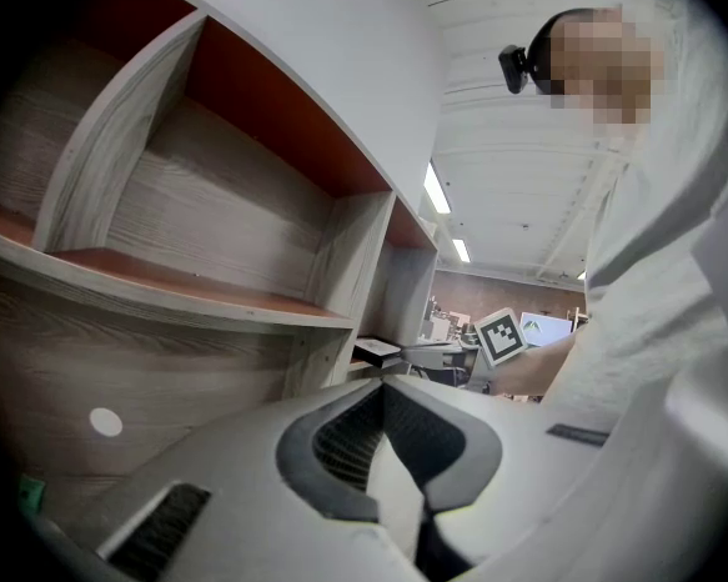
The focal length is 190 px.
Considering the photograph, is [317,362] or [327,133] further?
[317,362]

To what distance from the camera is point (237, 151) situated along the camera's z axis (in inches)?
7.69

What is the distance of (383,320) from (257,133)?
18.97 inches

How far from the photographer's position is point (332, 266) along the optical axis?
30.4cm

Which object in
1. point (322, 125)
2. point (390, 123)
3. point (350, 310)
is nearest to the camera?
point (322, 125)

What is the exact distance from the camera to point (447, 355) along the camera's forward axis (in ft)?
0.860

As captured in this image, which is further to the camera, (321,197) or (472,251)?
(472,251)

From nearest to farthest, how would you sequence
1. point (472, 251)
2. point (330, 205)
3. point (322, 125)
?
1. point (322, 125)
2. point (330, 205)
3. point (472, 251)

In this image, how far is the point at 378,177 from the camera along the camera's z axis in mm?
247

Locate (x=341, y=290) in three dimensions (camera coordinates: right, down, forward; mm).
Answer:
(-34, -1, 283)

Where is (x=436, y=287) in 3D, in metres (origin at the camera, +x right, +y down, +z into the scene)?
(1.948, -0.083, 4.856)

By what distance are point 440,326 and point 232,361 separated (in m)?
2.511

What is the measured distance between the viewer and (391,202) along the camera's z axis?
273mm

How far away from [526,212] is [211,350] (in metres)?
3.343

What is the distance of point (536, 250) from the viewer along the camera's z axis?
9.131 ft

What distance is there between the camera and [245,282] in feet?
0.816

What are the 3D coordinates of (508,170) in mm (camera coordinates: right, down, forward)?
(1595, -1345, 1541)

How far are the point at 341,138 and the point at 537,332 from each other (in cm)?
538.6

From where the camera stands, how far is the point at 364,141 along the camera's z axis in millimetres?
363

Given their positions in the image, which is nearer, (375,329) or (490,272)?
(375,329)

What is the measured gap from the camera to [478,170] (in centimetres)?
175.0

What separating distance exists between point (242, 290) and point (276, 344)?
0.127m

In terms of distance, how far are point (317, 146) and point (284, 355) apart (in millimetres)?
331
